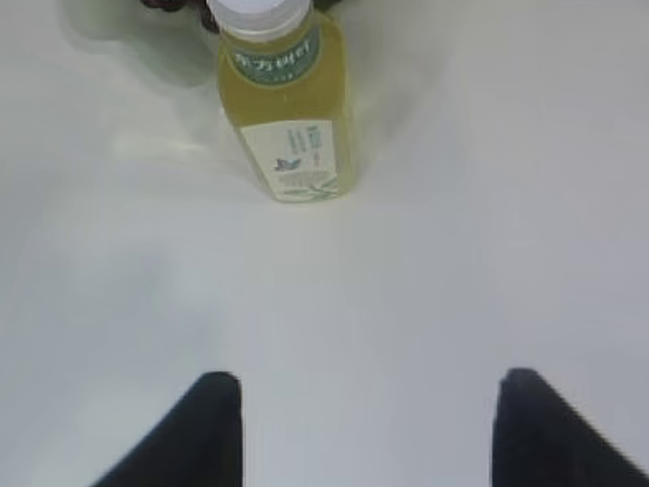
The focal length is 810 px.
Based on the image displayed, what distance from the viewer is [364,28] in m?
0.523

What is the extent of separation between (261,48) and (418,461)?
0.248 m

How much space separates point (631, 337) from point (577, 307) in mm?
34

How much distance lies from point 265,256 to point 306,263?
1.00 inches

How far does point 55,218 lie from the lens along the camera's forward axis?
507 millimetres

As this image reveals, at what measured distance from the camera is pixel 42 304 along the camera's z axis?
19.42 inches

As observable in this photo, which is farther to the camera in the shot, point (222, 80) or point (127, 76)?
point (127, 76)

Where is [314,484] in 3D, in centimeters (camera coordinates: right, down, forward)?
(-0.5, 13.2, 45.4)

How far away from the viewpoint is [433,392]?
460 millimetres

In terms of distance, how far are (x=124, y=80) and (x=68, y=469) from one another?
0.788 ft

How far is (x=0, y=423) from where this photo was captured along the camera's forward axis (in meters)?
0.477

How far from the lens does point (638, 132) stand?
0.488 m

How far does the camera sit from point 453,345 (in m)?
0.466

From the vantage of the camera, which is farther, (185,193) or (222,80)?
(185,193)

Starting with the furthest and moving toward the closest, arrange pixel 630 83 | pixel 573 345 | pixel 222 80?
pixel 630 83 > pixel 573 345 > pixel 222 80

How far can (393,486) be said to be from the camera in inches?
17.71

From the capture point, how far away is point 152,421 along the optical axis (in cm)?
47.0

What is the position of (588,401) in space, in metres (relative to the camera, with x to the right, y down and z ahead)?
(0.147, 0.088, 0.452)

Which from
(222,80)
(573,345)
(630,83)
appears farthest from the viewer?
(630,83)

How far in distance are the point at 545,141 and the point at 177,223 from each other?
0.758 feet

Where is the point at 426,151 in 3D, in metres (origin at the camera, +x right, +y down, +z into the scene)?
(0.063, -0.057, 0.497)

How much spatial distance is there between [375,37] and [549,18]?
112 mm

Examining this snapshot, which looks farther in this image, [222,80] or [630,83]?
[630,83]
